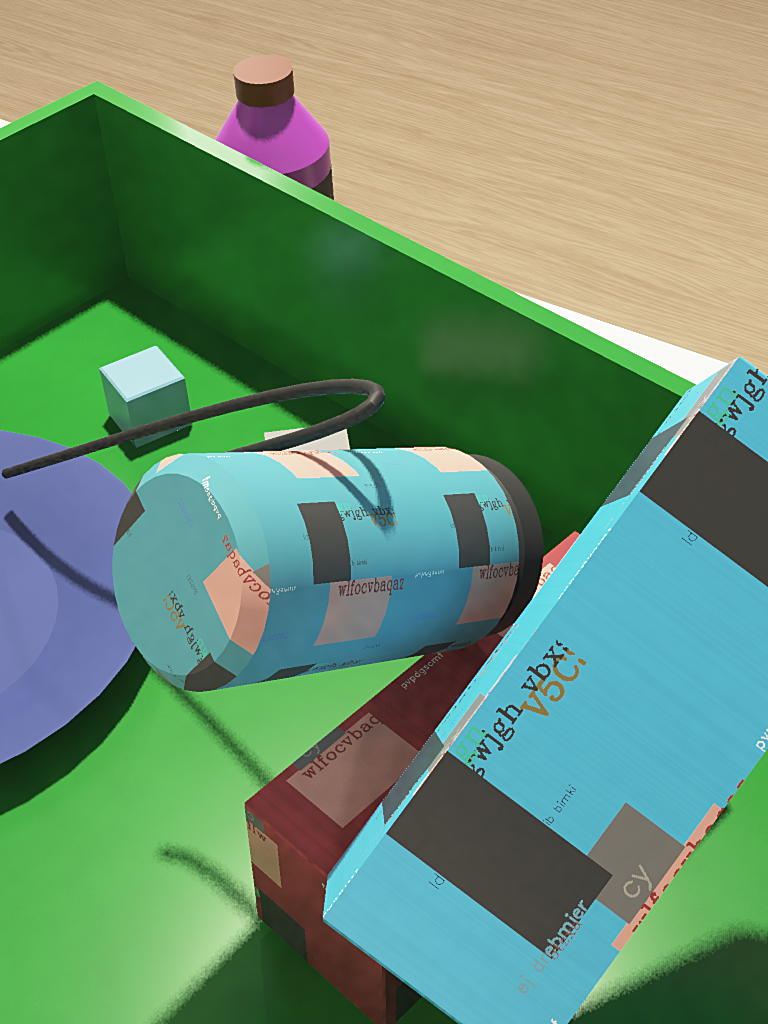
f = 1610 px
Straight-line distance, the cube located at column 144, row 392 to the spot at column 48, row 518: 8.1 cm.
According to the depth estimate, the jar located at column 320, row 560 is 49.5 cm from the camera.
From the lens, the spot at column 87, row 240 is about 89.0 cm away.
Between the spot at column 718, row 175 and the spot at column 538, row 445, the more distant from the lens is the spot at column 718, row 175.
